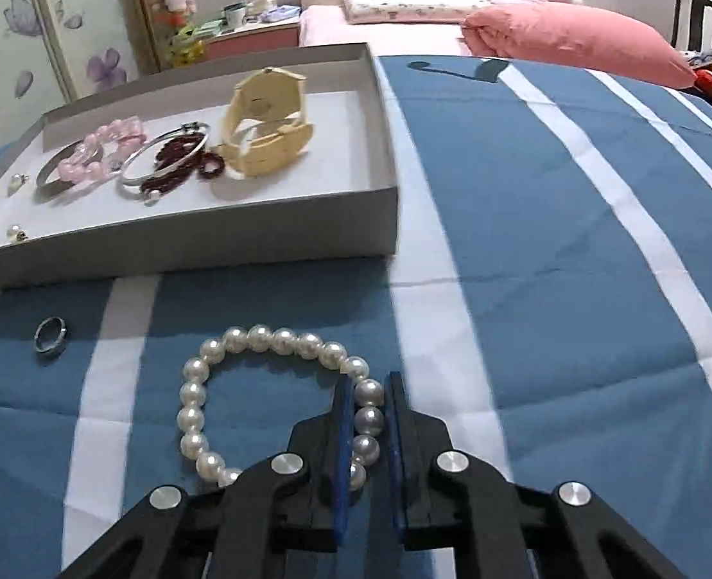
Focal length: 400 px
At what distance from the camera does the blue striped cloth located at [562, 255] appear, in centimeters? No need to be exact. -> Roughly 16 centimeters
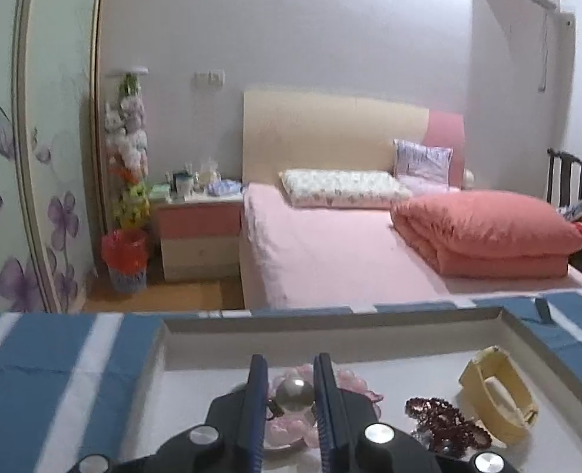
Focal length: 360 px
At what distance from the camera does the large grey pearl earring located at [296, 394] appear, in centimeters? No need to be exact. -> Roughly 11 centimeters
